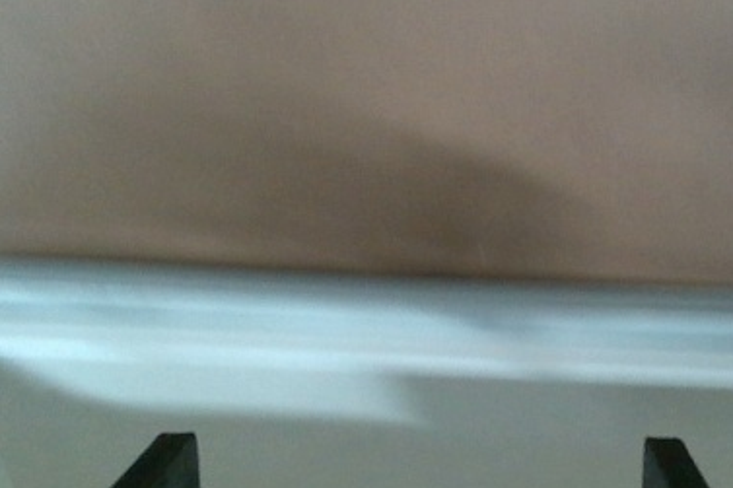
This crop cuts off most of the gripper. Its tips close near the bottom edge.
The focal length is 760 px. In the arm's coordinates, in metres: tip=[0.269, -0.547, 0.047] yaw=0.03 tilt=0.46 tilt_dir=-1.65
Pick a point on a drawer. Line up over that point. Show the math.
Drawer: at (424, 448)
Spot straight below the gripper: (433, 373)
Offset right in the picture ~ -0.005 m
Offset up in the picture ~ -0.034 m
Picture right, in the arm's axes = (cos(yaw), sin(yaw)) = (cos(0.03), sin(0.03)) = (1.000, 0.030)
Picture up, in the arm's axes = (-sin(yaw), cos(yaw)) = (-0.030, 1.000)
Move = offset right * picture right + offset up * picture up = -0.005 * (1.000, 0.030) + (-0.034) * (-0.030, 1.000) = (-0.004, -0.034) m
New position = tip + move = (0.269, -0.547) + (-0.004, -0.034) = (0.265, -0.581) m
Length of the move = sqrt((-0.004)**2 + (-0.034)**2) = 0.034 m
Already lined up (within 0.02 m)? 0.034 >= 0.02, so no
